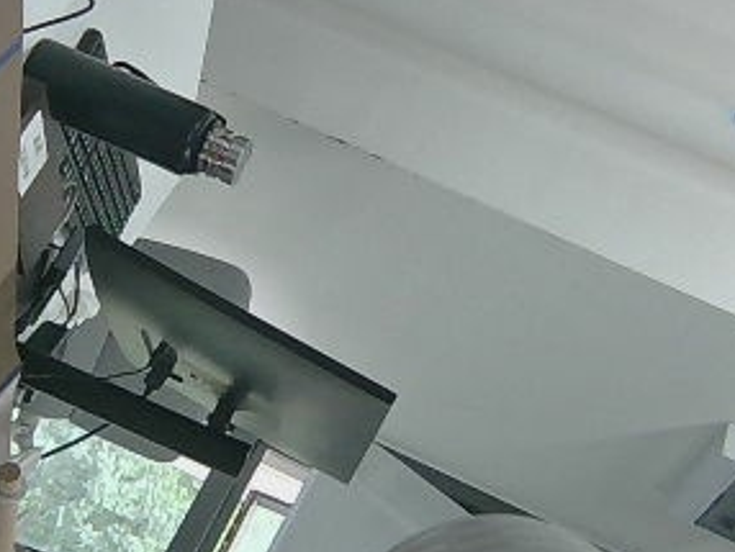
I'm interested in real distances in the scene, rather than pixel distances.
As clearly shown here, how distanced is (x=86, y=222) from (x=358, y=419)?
1.618 ft

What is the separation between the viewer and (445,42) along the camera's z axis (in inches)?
105.03

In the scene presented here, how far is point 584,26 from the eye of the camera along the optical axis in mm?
2888

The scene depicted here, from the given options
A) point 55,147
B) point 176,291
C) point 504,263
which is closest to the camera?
point 176,291

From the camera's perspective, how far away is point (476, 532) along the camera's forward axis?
20.7 cm

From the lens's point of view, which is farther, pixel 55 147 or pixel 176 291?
pixel 55 147

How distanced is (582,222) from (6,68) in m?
1.800

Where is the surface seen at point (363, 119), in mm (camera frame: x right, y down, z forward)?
(-9, -329, 2521)

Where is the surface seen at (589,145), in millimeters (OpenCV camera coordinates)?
(474, -281, 2621)

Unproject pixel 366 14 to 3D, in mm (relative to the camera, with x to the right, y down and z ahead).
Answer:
(-4, -588, 2694)

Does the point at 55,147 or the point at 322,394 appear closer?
the point at 322,394

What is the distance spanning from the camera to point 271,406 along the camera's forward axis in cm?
123.6

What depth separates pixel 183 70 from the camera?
1626mm

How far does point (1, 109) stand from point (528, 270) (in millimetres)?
1797

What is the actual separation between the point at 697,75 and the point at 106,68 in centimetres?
205.0

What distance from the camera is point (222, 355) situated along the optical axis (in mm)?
1165

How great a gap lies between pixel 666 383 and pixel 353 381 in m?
1.718

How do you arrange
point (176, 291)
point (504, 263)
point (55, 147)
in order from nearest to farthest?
point (176, 291) → point (55, 147) → point (504, 263)

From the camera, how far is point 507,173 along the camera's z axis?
8.259 ft

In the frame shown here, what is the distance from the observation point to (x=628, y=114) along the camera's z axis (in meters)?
2.613

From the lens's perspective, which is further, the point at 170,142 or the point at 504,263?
the point at 504,263

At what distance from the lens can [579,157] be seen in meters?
2.593

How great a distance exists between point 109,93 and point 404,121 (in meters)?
1.485
